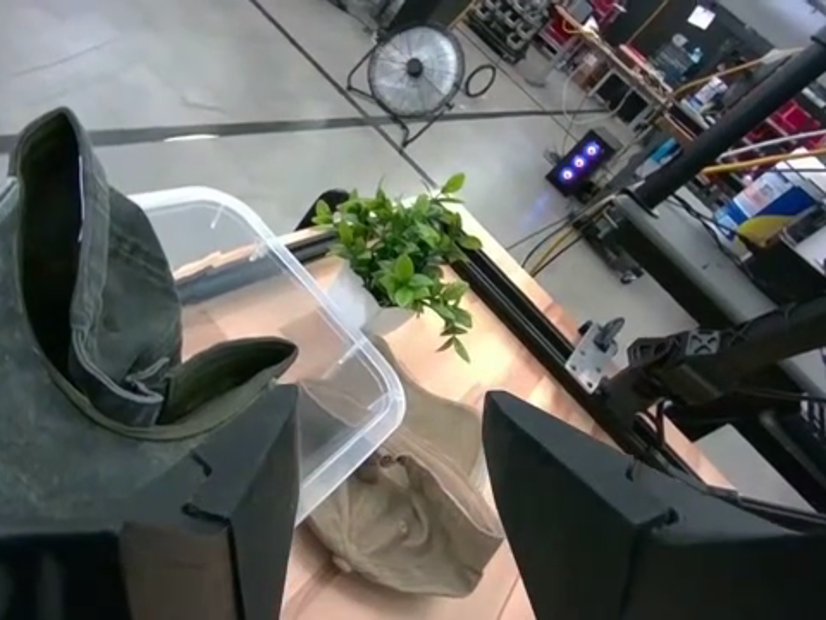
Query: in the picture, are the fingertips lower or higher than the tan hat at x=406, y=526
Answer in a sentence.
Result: The fingertips are higher in the picture.
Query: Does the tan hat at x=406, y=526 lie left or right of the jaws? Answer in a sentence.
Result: Measured against the claw, the tan hat lies right.
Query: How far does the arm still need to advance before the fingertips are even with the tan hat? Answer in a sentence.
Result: The approach depth from the fingertips to the tan hat is about 27.2 centimetres.
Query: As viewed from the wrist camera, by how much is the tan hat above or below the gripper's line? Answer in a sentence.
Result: According to the wrist camera, the tan hat sits relative to the claw's center line at 26.3 centimetres down.
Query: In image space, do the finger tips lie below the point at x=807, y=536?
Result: No.
